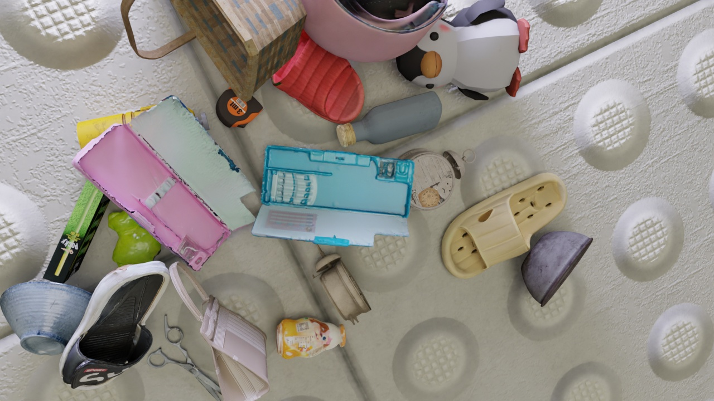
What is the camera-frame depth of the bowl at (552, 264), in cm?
88.5
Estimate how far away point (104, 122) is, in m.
0.68
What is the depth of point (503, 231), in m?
0.83
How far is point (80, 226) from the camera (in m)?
0.69
